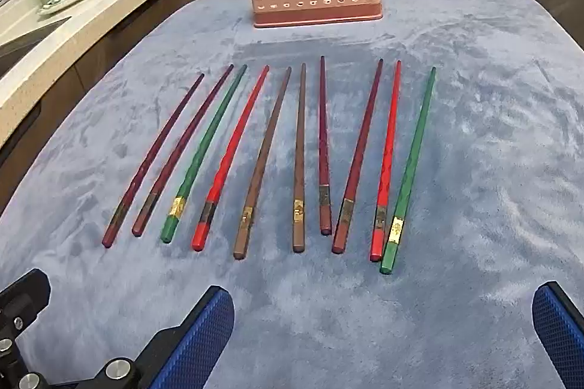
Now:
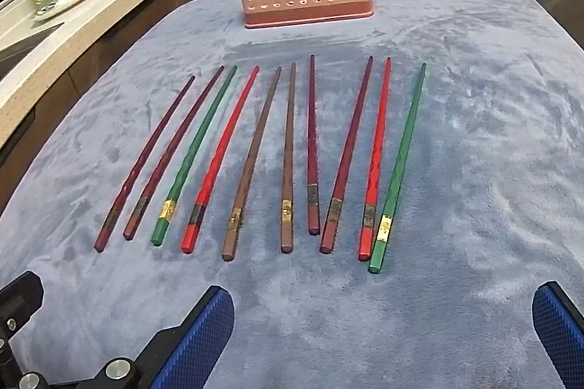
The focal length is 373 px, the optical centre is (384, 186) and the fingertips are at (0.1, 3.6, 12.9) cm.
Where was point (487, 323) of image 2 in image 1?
[495, 325]
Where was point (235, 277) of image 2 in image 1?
[245, 276]
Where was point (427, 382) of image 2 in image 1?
[435, 382]
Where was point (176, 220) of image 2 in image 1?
[186, 218]
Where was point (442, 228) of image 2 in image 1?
[451, 231]
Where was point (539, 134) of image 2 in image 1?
[546, 140]
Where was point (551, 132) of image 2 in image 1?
[557, 138]
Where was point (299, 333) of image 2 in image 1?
[310, 333]
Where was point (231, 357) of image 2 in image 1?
[239, 356]
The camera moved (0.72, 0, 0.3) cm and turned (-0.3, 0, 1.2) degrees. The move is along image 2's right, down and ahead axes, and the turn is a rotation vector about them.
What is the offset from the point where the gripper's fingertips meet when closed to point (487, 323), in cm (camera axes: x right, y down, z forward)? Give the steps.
Match in image 1: (495, 325)
Lens distortion: too large to triangulate
Estimated depth ≈ 19.3 cm
Right of the camera ≈ 5.8 cm
Down from the camera ≈ 7.7 cm
From the fingertips = (right, down, depth) − fingertips = (5.8, 7.7, 19.3) − (0.1, 3.6, 12.9) = (5.7, 4.1, 6.4) cm
Between the fingers? no
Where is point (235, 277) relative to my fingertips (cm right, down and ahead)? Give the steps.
Match in image 1: (245, 276)
Lens distortion: too large to triangulate
Estimated depth ≈ 21.5 cm
Right of the camera ≈ -9.3 cm
Down from the camera ≈ 5.6 cm
From the fingertips = (right, down, depth) − fingertips = (-9.3, 5.6, 21.5) − (0.1, 3.6, 12.9) = (-9.4, 2.0, 8.6) cm
Between the fingers? no
